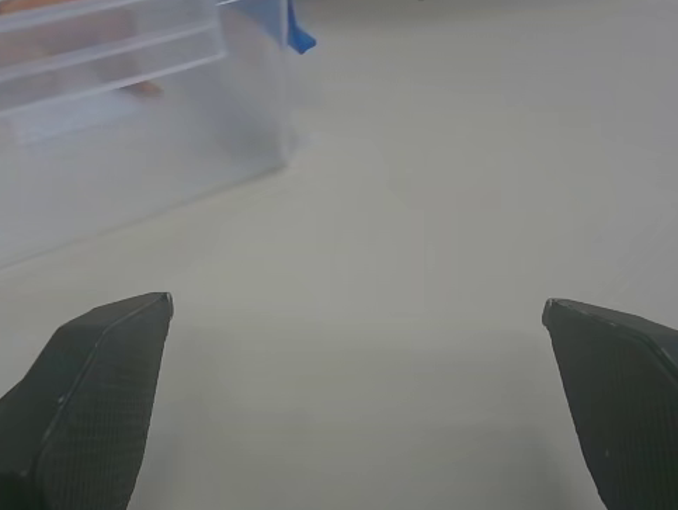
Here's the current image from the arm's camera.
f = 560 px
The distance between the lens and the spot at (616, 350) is 7.9 centimetres.
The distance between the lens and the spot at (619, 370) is 7.8 centimetres.
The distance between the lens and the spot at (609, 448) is 7.7 centimetres.
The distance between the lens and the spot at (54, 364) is 6.6 centimetres.
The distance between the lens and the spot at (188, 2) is 14.4 centimetres.
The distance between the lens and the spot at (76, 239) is 15.8 centimetres.
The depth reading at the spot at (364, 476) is 10.1 centimetres.
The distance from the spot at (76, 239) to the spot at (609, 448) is 14.3 centimetres.
